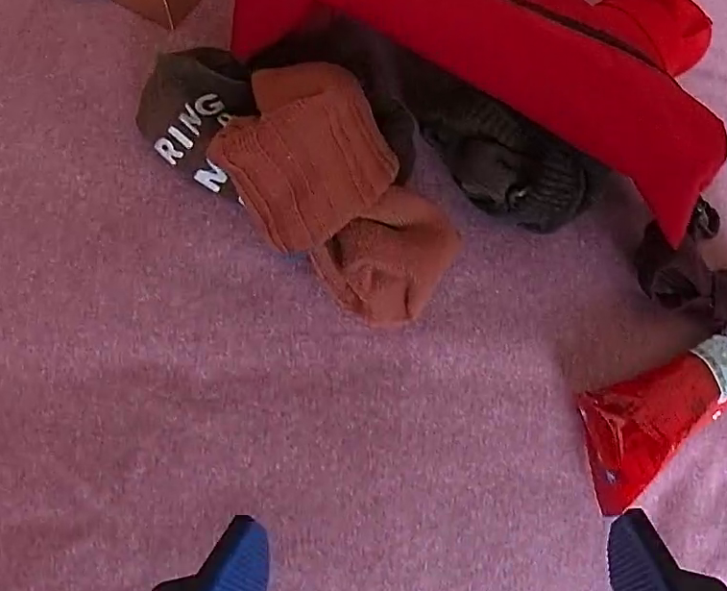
From the viewpoint of this photo, the point at x=253, y=231 is 7.8 inches away.
From the point at x=253, y=231 to the point at x=391, y=103 it is 2.5 inches.
The point at x=636, y=349 is at a depth of 8.7 inches.
From the point at x=402, y=61 to the point at x=155, y=433 it is 6.0 inches.
distance from the point at x=636, y=349 to the point at x=395, y=154 is roughly 4.9 inches
Of the point at x=491, y=290 and the point at x=155, y=433, the one nearer the lens is the point at x=155, y=433.
